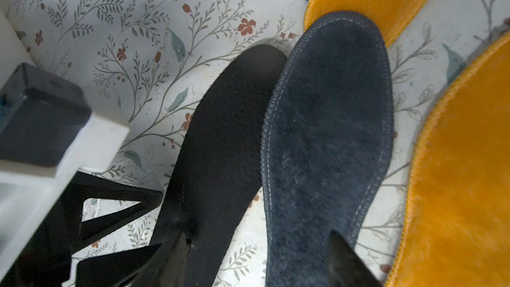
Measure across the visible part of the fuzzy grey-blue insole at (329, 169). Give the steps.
Real size ≈ 8.2 cm
Endpoints: (261, 168), (386, 170)
Size in the image = √((386 - 261)² + (170 - 168)²) = 125 px
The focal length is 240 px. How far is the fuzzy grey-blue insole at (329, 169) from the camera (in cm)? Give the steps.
Depth = focal length × real size / size in the image = 240 × 8.2 / 125 = 15.7 cm
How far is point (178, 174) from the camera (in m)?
0.202
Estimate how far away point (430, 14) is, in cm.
15.1
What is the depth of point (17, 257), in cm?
11.8
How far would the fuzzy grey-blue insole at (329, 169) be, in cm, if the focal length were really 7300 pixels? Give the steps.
Depth = focal length × real size / size in the image = 7300 × 8.2 / 125 = 478.9 cm
